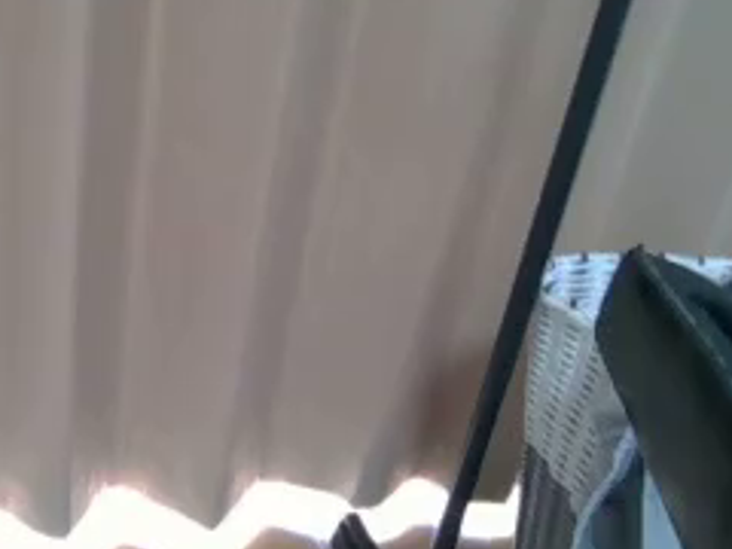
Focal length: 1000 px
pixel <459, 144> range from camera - 40.9 inches
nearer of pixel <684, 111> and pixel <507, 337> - pixel <507, 337>
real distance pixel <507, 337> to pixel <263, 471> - 15.7 inches
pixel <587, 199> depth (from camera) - 44.5 inches
